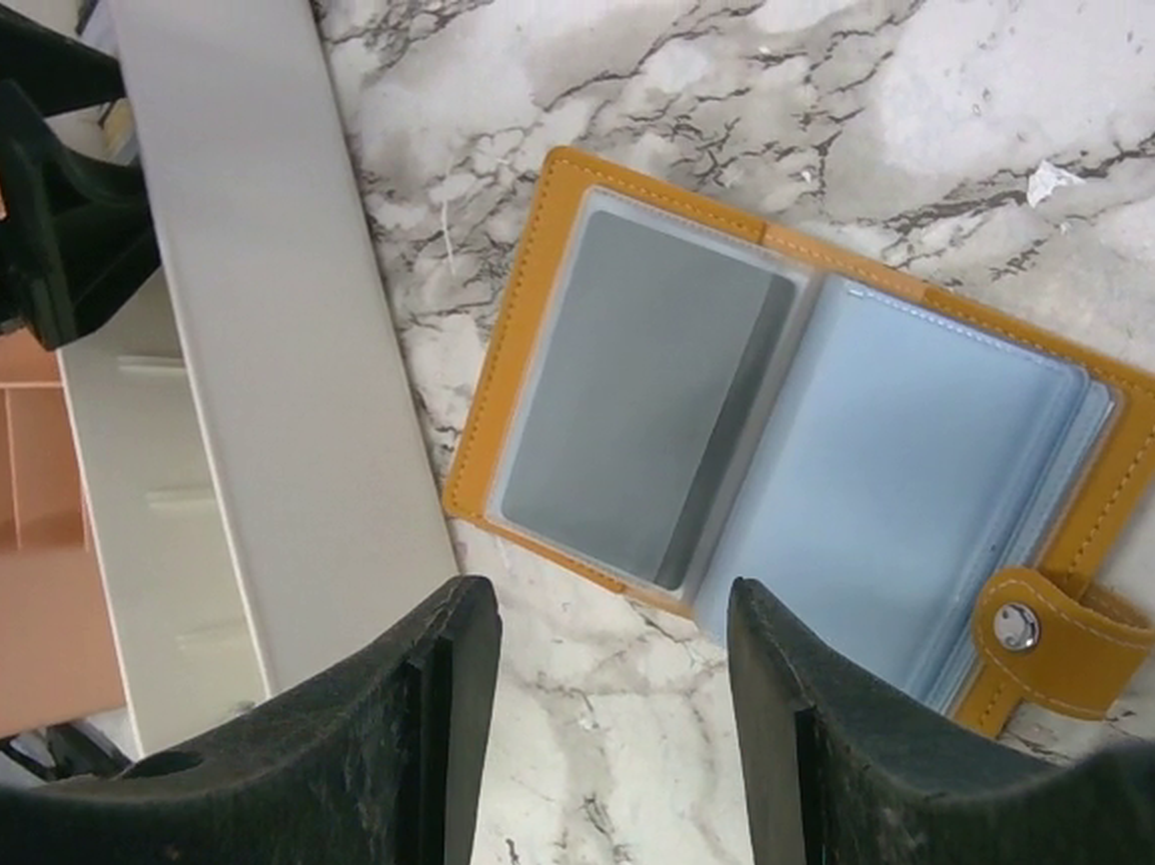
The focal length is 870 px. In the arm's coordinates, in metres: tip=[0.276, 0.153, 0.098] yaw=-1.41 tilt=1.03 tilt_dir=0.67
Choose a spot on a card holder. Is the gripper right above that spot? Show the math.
Card holder: pixel (761, 411)
Spot straight below the gripper: (816, 557)
Gap right in the image ≈ -0.012 m
Gap up in the image ≈ 0.035 m
Image right, in the arm's axes = (cos(yaw), sin(yaw)) = (cos(-1.41), sin(-1.41)) = (0.160, -0.987)
Image up, in the arm's axes = (-sin(yaw), cos(yaw)) = (0.987, 0.160)
Move = gap right × image right + gap up × image up = -0.012 × (0.160, -0.987) + 0.035 × (0.987, 0.160) = (0.033, 0.017) m
New position = tip + move = (0.276, 0.153) + (0.033, 0.017) = (0.309, 0.170) m
Length of the move = √(0.033² + 0.017²) = 0.037 m
Lined up (within 0.02 m)? 0.037 ≥ 0.02, so no
